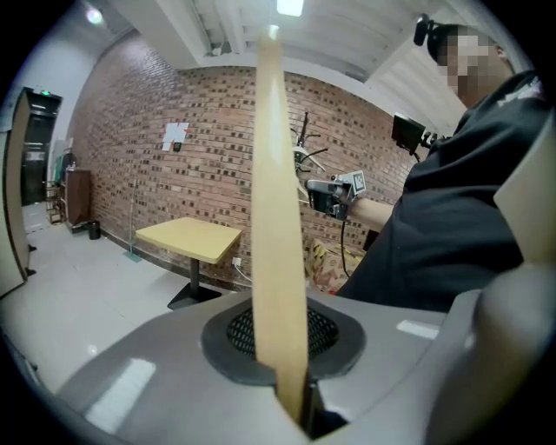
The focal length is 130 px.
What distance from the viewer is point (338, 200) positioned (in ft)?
1.15

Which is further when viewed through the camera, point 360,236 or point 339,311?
point 360,236

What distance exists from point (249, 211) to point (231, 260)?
53.8 cm

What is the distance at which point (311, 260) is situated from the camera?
115.0 cm

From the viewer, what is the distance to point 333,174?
3.704 ft

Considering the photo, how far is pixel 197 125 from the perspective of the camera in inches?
38.77

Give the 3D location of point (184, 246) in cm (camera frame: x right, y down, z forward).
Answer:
(-51.7, 13.3, 64.5)

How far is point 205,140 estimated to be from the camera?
1.02 metres

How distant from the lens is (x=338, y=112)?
1.00 meters

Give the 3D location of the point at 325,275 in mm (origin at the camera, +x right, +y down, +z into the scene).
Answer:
(352, 378, 880)

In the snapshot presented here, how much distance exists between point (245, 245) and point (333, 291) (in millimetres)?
877

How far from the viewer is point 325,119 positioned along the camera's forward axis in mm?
1017

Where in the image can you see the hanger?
(300, 156)

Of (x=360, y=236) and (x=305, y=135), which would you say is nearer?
(x=305, y=135)

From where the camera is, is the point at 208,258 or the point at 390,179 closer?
the point at 208,258

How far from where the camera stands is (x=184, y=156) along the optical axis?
1044 mm

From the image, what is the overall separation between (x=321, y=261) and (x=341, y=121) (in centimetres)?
132.0

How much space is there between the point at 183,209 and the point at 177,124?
0.89 meters
